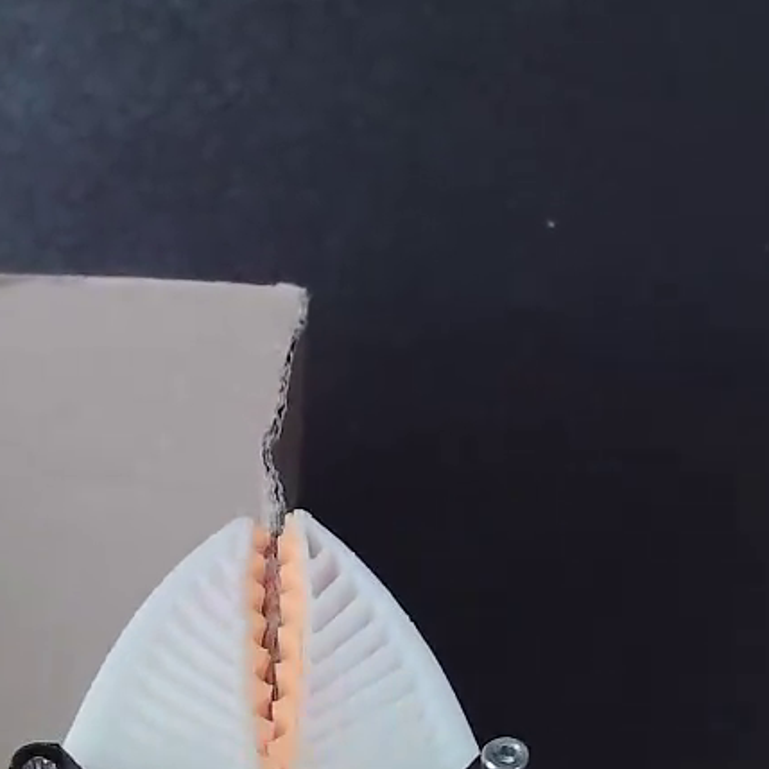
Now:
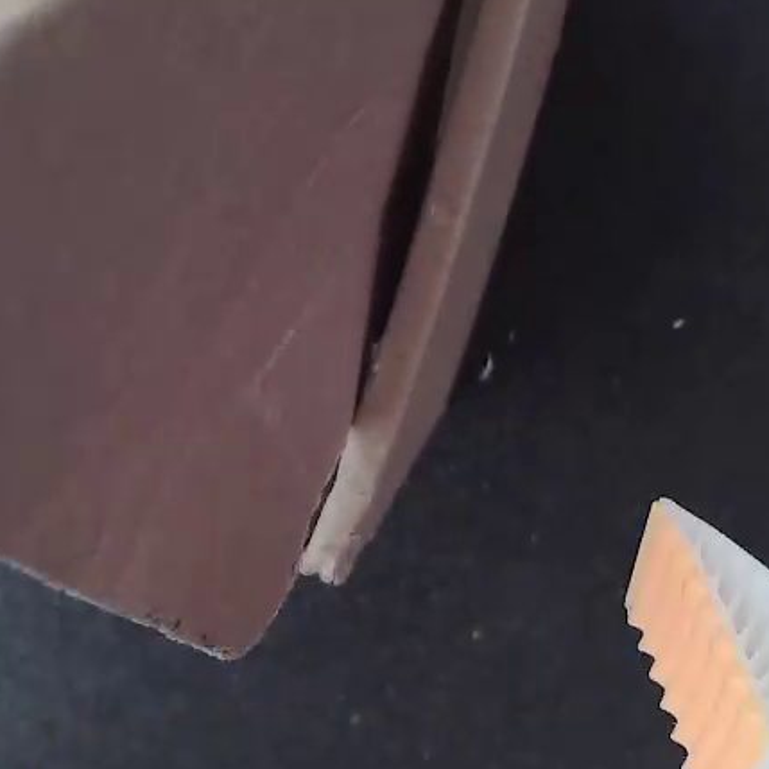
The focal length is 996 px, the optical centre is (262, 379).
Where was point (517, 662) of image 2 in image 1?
out of view
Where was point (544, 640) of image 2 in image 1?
out of view
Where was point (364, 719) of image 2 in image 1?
out of view
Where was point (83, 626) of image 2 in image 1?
out of view
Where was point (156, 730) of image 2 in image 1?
out of view
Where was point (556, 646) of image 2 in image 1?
out of view
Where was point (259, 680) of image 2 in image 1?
out of view
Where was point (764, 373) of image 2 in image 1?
out of view
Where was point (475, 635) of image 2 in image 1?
out of view
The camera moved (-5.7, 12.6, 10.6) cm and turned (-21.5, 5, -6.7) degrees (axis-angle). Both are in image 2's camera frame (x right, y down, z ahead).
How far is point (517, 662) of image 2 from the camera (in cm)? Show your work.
In image 1: out of view, so can't triangulate
Estimated depth ≈ 23.2 cm
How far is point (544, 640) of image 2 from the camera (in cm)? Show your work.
In image 1: out of view, so can't triangulate
Estimated depth ≈ 22.8 cm
